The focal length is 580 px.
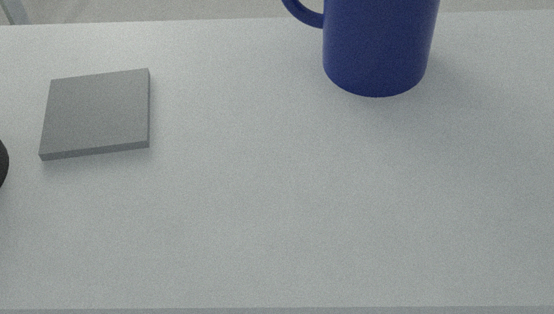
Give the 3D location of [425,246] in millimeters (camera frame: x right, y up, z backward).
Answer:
(77, -47, -298)

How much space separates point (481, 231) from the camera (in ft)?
0.991

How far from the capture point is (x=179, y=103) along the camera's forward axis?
37.1 cm

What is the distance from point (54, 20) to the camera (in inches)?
106.58

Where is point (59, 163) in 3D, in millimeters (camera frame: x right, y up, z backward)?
(-130, -4, -345)

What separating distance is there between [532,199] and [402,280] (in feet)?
0.294

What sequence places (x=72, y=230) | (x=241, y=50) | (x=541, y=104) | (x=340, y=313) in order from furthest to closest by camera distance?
(x=241, y=50) → (x=541, y=104) → (x=72, y=230) → (x=340, y=313)

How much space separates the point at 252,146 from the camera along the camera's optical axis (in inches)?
13.63

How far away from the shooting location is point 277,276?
0.292 m

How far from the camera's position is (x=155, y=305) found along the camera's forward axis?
0.935 feet

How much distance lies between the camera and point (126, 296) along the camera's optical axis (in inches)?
11.36

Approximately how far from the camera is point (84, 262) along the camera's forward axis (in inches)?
11.88

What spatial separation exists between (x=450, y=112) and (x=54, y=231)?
0.242 metres

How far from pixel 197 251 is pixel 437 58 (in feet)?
0.678

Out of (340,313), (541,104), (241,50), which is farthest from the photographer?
(241,50)

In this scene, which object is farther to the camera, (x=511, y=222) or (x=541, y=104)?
(x=541, y=104)

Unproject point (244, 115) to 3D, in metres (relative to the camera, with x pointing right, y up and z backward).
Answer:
(-0.020, 0.026, -0.362)

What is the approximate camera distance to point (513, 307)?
0.277 meters

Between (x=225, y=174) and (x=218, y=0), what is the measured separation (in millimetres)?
2536

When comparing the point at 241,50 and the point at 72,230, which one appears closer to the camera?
the point at 72,230

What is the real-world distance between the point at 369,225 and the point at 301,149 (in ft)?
0.211

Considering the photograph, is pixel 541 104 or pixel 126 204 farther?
pixel 541 104

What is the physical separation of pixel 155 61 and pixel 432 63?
0.189 metres
